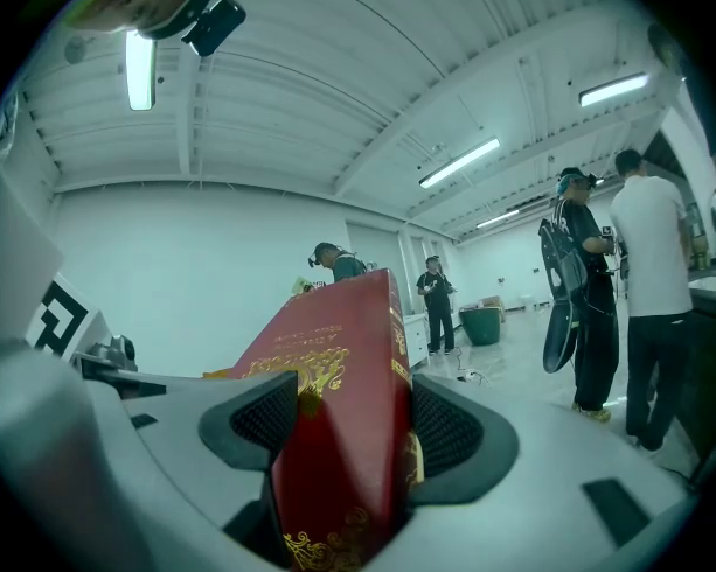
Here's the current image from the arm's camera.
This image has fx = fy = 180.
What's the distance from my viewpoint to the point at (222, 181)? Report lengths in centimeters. 156.4 centimeters
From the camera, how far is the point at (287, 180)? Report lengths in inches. 79.6 inches
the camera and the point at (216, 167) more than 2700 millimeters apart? no
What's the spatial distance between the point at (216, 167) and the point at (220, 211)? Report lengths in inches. 21.2 inches
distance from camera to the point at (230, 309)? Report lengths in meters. 1.524 meters
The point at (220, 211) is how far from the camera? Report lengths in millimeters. 1612 millimeters
